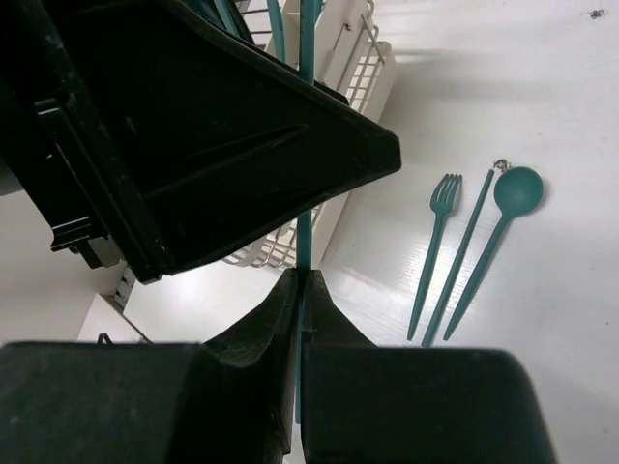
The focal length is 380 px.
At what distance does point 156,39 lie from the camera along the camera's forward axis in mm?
88

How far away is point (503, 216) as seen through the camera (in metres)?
0.357

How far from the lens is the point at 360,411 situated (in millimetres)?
30

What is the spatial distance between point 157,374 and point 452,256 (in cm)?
37.9

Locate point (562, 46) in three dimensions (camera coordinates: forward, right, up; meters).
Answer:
(0.371, 0.241, 0.180)

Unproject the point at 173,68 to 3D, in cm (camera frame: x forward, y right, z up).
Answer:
(9.1, -3.5, 3.9)

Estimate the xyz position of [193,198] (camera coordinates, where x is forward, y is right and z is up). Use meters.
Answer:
(0.105, -0.034, 0.008)

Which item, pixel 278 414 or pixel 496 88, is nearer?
pixel 278 414

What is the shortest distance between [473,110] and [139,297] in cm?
60.8

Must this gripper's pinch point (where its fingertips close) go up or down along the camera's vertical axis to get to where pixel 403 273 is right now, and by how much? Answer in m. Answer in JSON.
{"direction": "down", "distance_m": 0.028}

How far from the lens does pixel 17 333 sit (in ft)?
2.185

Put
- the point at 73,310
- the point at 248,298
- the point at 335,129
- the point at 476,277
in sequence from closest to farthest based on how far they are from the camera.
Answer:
the point at 335,129 → the point at 476,277 → the point at 248,298 → the point at 73,310

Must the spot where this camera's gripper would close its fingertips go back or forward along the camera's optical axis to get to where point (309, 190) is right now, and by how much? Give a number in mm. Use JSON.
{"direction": "back", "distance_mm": 30}

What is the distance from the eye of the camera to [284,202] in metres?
0.117

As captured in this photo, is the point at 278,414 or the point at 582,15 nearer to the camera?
the point at 278,414

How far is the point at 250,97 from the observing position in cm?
10.2

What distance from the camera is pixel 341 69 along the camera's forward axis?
367 millimetres

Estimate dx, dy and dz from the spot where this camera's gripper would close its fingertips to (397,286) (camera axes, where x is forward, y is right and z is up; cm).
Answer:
(25.6, 9.1, -4.2)

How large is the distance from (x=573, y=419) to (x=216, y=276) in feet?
1.494

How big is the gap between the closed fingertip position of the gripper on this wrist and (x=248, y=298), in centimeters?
39.2

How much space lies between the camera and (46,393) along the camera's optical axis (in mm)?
31

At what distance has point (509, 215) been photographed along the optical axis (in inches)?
13.94

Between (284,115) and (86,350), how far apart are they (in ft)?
0.285

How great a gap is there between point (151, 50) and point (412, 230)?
35.5 centimetres

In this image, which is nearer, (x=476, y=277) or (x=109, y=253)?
(x=109, y=253)

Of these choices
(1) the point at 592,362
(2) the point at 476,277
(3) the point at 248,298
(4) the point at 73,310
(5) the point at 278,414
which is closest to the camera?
(5) the point at 278,414
